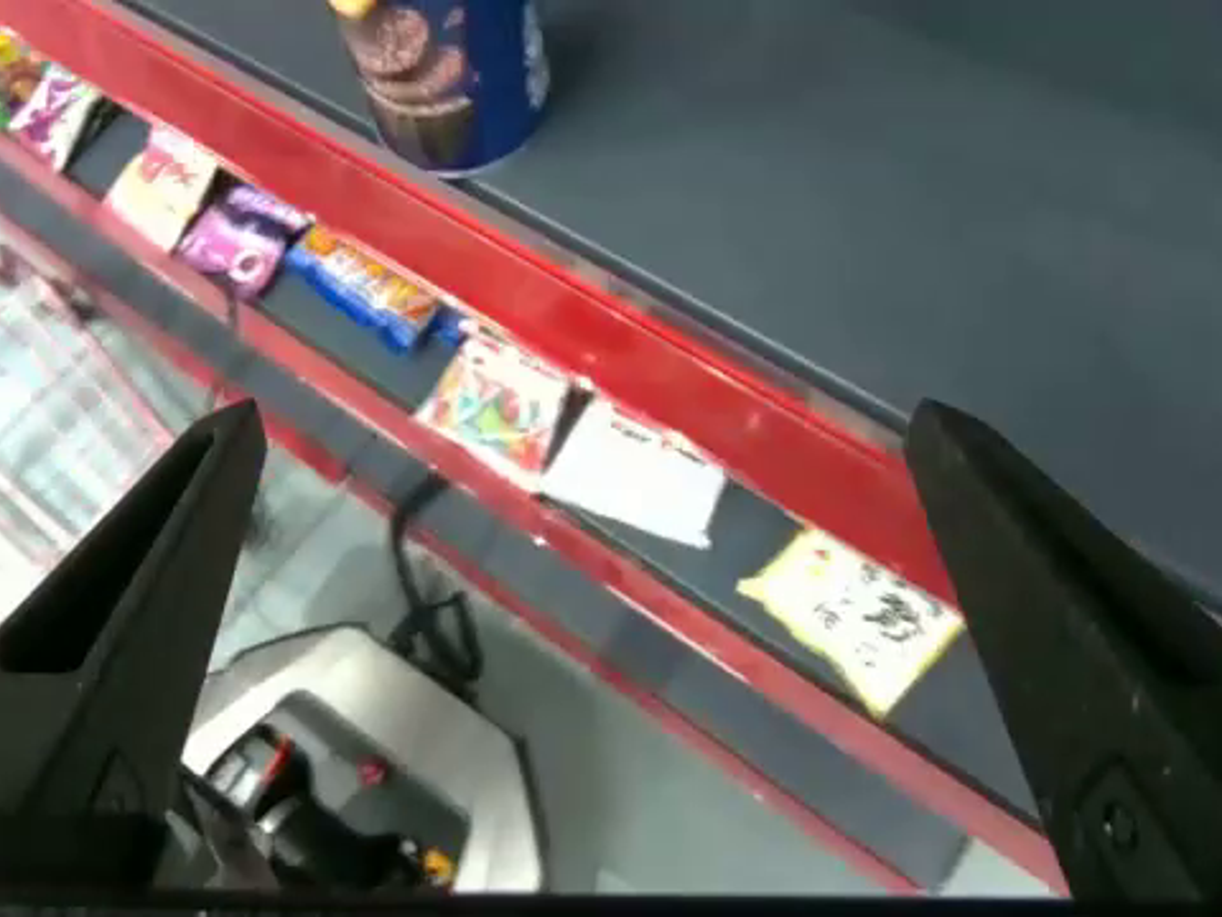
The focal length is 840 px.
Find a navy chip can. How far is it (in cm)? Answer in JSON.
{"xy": [449, 54], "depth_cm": 24.3}
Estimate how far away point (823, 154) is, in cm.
27.8
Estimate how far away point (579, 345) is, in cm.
28.7
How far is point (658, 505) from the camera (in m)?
0.662
